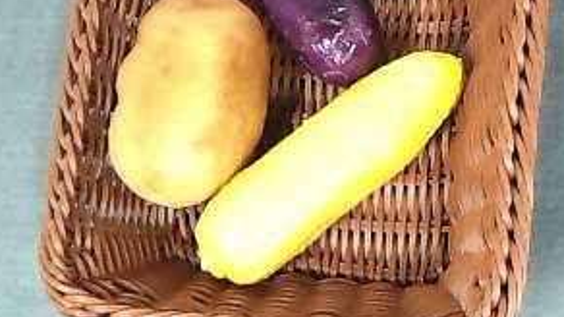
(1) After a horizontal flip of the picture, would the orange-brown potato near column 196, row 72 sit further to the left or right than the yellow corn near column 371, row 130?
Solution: Right.
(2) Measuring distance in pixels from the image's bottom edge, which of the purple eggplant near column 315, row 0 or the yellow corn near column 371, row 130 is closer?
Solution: The yellow corn.
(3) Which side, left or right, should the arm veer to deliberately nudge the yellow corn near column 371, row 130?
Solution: Right.
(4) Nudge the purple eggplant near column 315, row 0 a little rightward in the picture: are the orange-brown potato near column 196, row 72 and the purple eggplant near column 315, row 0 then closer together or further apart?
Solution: Further apart.
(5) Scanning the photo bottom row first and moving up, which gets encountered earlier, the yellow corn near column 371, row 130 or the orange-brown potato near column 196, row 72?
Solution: The yellow corn.
